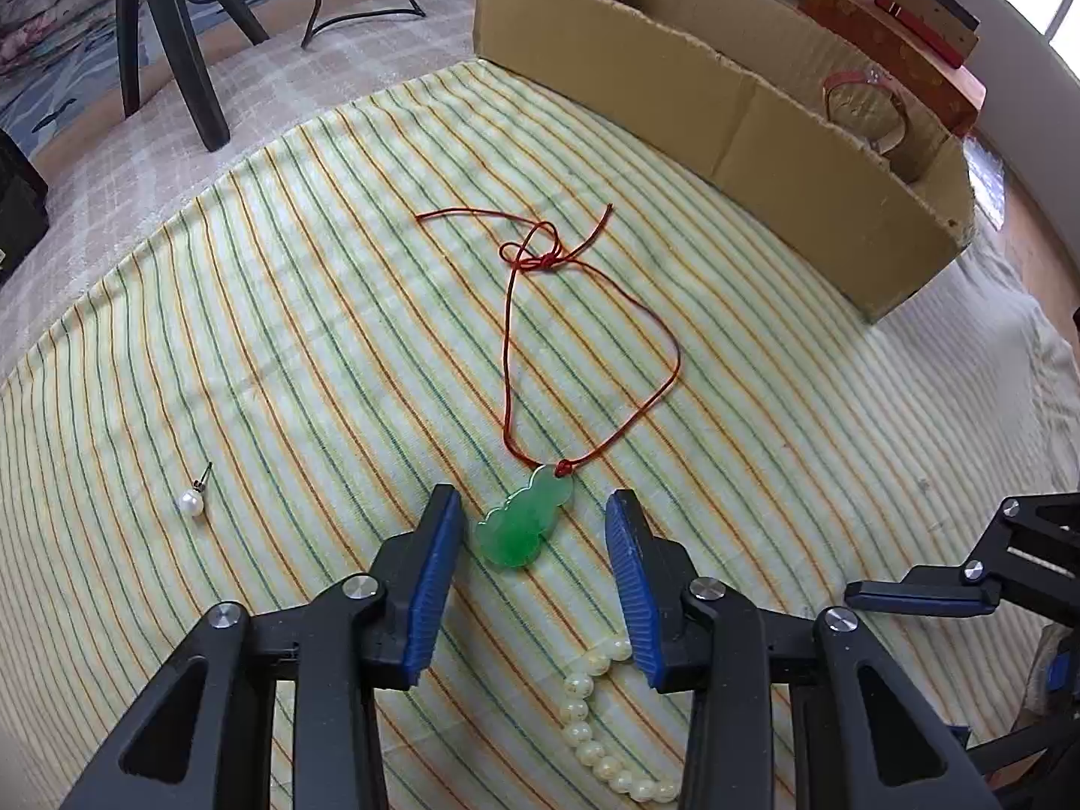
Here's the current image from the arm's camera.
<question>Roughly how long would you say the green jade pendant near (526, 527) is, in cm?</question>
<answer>3.4 cm.</answer>
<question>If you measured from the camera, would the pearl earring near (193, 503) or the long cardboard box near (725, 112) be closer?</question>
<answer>The pearl earring.</answer>
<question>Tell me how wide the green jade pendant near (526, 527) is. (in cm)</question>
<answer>1.6 cm.</answer>
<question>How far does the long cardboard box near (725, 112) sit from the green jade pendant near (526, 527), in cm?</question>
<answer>16.4 cm.</answer>
